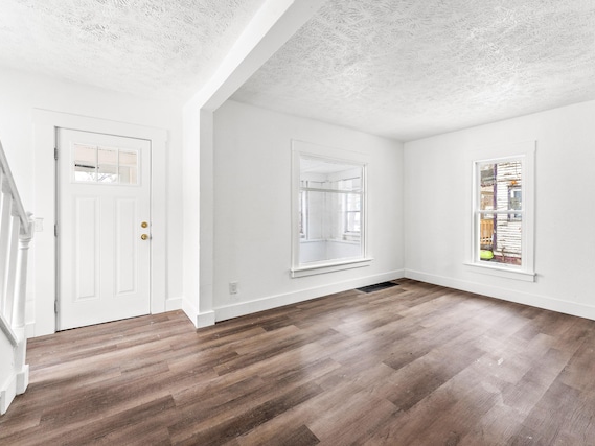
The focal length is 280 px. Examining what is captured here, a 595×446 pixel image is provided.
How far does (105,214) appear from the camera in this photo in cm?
310

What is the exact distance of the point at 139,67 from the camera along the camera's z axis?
2.56 meters

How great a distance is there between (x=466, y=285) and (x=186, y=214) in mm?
4105

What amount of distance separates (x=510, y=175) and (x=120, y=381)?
5.10 m

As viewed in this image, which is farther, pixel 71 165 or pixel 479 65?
pixel 71 165

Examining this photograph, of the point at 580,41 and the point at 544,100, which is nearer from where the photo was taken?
the point at 580,41

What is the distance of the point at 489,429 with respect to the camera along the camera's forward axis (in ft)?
5.04

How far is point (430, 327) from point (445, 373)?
2.86ft

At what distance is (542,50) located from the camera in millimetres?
2136

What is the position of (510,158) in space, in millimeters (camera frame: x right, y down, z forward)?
(2927, -888, 3721)

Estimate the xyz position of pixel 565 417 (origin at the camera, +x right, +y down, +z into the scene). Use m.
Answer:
(1.61, 1.17, 1.61)

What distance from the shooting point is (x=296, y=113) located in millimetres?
3671

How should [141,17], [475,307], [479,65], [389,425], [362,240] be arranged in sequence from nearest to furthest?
[389,425], [141,17], [479,65], [475,307], [362,240]

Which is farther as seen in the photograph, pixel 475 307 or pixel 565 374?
pixel 475 307

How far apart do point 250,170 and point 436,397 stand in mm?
2827

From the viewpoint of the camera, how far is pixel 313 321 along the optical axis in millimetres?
3116

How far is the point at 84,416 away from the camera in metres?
1.73

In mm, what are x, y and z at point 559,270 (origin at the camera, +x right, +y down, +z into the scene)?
(3224, 577, 3302)

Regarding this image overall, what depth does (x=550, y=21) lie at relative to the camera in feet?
5.95

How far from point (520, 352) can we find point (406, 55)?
2.72m

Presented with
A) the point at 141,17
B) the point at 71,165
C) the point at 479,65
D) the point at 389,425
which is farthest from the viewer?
the point at 71,165

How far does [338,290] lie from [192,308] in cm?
204

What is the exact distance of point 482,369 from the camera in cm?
212
